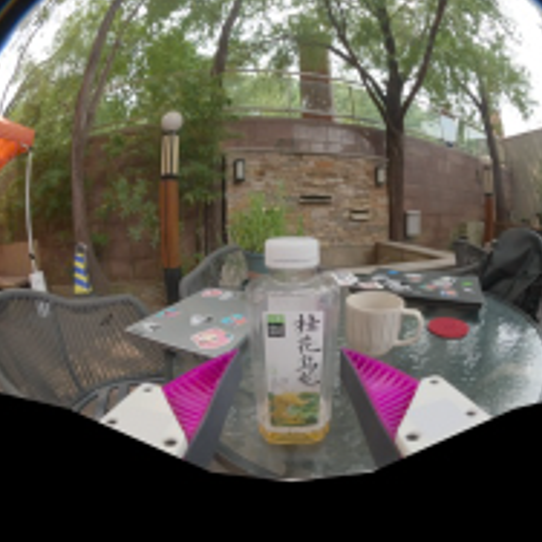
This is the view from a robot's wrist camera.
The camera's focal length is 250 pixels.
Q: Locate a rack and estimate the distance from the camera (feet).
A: not visible
